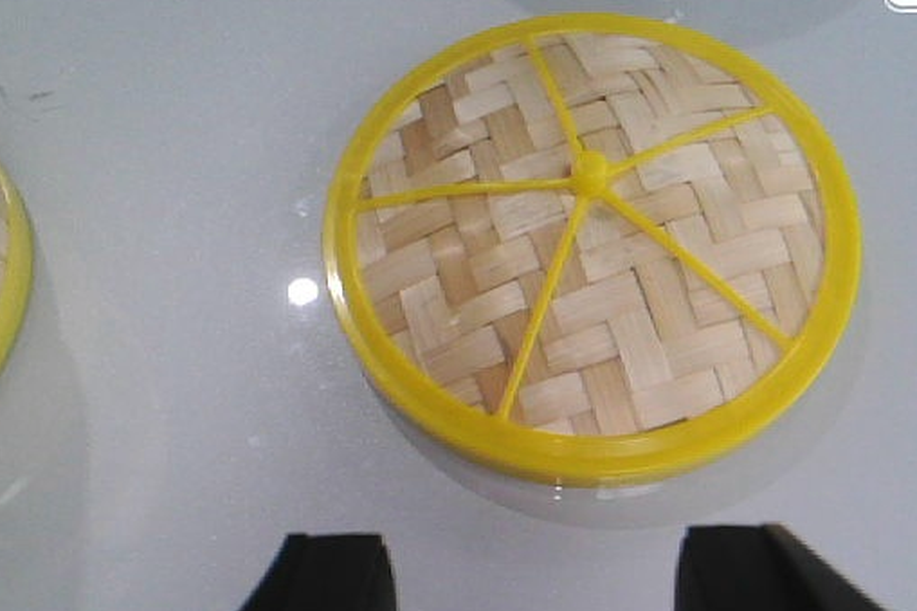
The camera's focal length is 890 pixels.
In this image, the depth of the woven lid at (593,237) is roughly 342 mm.
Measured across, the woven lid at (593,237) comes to 217 mm.
